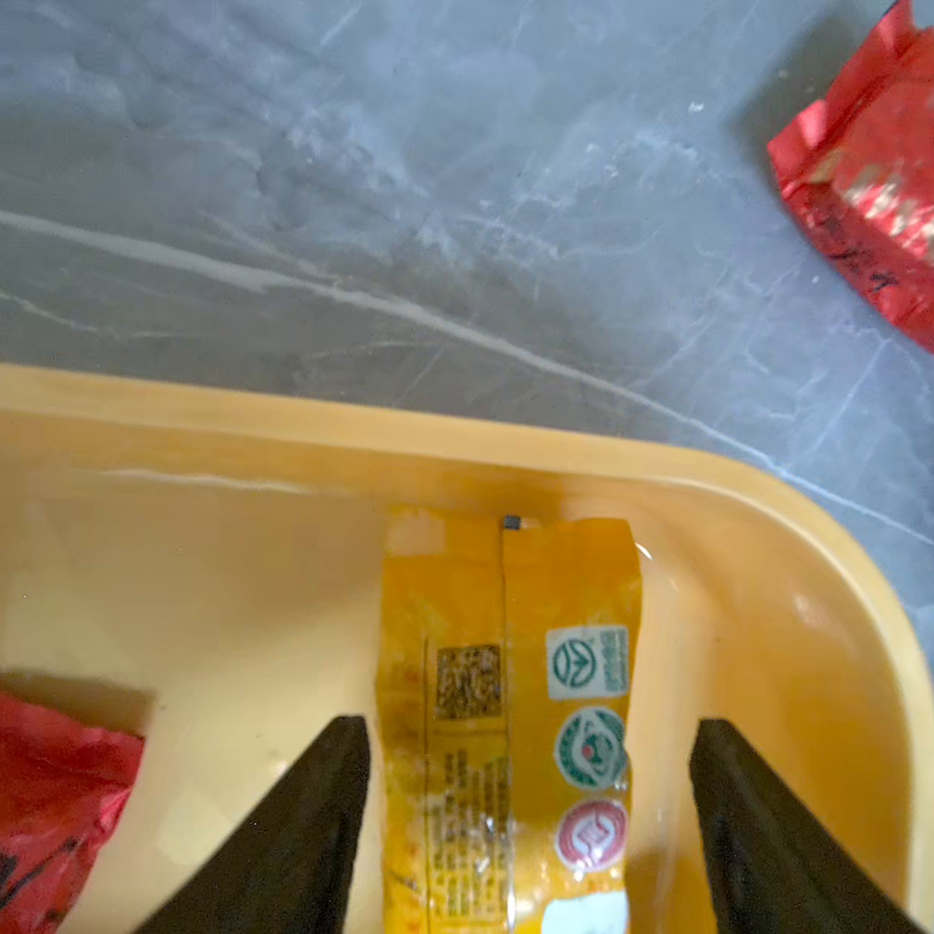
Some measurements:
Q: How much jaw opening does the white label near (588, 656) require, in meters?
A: 0.016 meters
